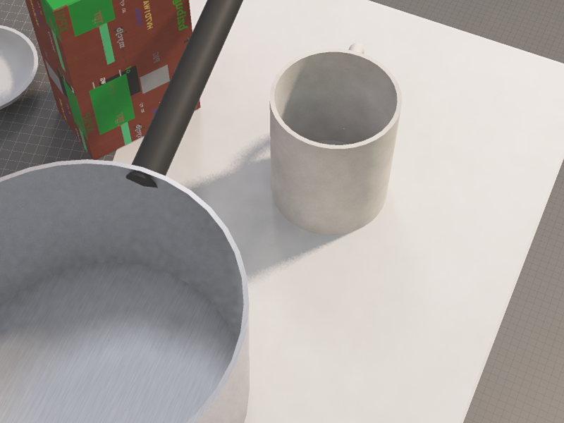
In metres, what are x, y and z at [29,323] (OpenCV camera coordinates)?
(-0.170, 0.075, 0.629)

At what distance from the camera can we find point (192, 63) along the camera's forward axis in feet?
1.944

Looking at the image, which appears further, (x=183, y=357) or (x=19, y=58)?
(x=19, y=58)

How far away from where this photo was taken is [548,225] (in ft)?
4.983

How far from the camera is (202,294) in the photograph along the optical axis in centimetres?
64.1

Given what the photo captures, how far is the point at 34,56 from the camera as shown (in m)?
0.741

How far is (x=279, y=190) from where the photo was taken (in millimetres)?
664

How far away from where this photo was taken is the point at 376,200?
0.661 meters

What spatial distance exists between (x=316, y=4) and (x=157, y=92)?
0.188 metres

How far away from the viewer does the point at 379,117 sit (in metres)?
0.666

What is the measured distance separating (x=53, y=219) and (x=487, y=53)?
386mm

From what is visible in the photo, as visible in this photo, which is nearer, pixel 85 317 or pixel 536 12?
pixel 85 317

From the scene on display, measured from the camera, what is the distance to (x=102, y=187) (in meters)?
0.585

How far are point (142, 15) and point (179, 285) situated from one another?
18.6 centimetres

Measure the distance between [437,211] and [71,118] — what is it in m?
0.282

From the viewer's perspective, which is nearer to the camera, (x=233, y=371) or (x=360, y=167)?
(x=233, y=371)

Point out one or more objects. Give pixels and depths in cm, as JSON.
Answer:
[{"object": "mug", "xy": [333, 115], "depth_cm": 69.4}]

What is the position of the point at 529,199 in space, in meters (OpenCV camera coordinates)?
(0.183, -0.009, 0.692)
